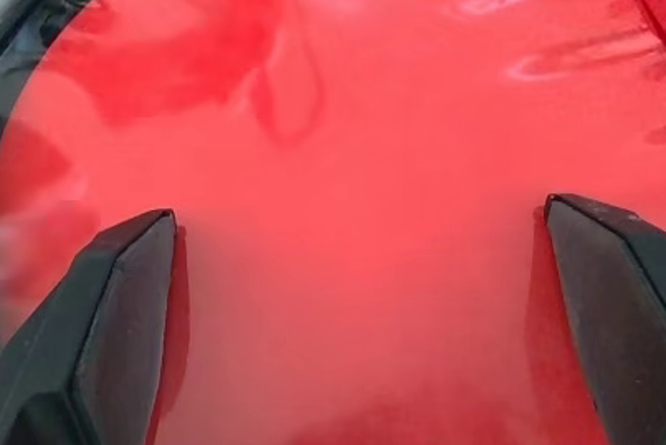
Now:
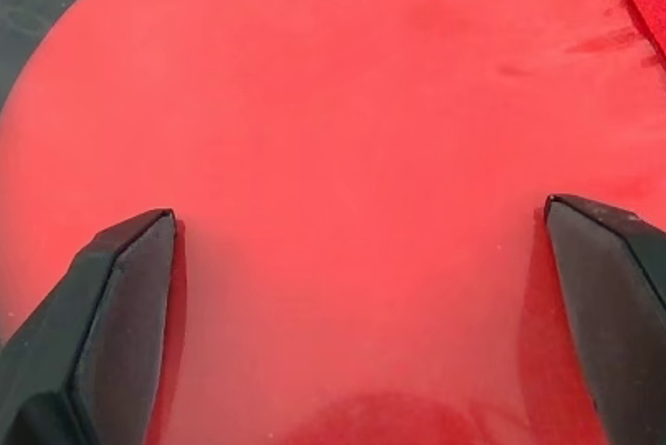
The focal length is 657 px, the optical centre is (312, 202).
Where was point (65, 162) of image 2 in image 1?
[63, 176]
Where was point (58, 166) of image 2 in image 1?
[57, 179]
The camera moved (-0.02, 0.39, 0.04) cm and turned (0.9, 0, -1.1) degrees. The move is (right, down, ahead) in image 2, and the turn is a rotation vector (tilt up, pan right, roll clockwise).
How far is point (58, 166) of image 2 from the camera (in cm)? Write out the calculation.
In image 1: (57, 179)
Lens distortion: small
Without the rotation = (57, 179) rotated by (-0.9, 0, 1.1) degrees = (58, 184)
Parallax in y = 184 - 166 = 18 px
Pixels from centre = 184 - 202 = -18 px
Depth = (focal length · move down - pixels from centre · move ahead) / parallax = (657 · 0.39 - (-18) · 0.04) / 18 = (256.23 - (-0.72)) / 18 = 256.95 / 18 = 14.3 cm
